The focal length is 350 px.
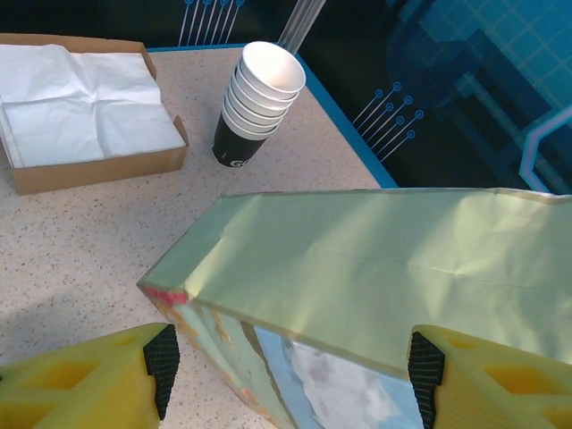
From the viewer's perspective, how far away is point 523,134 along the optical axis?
0.565 meters

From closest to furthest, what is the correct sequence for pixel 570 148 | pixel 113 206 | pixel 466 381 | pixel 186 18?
pixel 466 381 < pixel 113 206 < pixel 570 148 < pixel 186 18

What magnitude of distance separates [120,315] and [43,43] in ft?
1.252

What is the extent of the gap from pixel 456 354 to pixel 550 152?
62.5cm

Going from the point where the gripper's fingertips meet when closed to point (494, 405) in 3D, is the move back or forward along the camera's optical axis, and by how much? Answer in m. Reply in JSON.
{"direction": "back", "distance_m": 0.038}

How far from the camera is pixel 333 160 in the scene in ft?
2.296

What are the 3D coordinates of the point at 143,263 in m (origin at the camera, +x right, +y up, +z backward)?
(-0.181, -0.063, -0.441)

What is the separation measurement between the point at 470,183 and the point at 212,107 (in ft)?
1.637

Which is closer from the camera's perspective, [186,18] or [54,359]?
[54,359]

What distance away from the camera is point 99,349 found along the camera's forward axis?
74mm

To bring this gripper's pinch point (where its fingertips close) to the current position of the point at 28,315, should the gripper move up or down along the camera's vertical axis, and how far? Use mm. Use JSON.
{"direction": "down", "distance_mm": 73}

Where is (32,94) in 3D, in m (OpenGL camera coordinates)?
(-0.320, 0.151, -0.435)

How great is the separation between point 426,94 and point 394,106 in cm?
7.2

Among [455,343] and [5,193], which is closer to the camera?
[455,343]

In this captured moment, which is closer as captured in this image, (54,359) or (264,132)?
(54,359)

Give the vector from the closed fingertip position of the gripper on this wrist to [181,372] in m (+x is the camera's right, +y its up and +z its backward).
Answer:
(-0.122, -0.149, -0.308)

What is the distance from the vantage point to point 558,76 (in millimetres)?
511

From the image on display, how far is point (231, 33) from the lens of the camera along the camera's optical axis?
72.8 centimetres

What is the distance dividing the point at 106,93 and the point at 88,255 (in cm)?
22.8

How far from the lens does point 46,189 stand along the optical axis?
423 mm

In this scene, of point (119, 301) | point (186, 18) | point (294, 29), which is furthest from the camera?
point (294, 29)

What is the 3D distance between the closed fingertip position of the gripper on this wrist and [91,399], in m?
0.049

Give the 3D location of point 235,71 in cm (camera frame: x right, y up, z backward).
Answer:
(-6.5, 18.3, -44.7)

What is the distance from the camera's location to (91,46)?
505 millimetres

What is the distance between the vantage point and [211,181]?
1.790ft

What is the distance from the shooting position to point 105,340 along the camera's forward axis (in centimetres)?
7.8

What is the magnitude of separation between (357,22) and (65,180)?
618 mm
